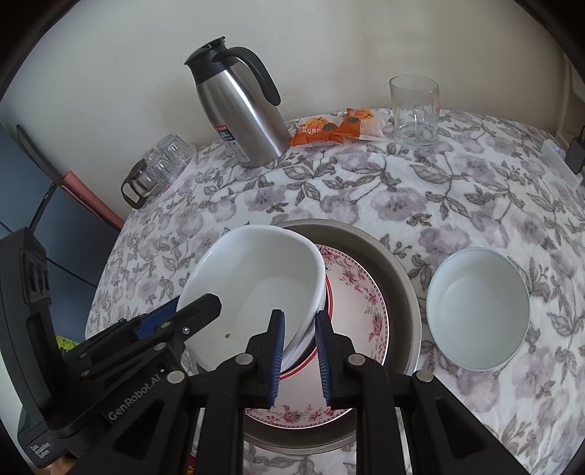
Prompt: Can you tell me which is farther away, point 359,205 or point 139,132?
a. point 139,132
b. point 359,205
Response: a

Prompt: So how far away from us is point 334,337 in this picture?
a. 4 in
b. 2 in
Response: a

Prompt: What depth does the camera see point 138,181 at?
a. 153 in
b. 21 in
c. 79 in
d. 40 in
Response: b

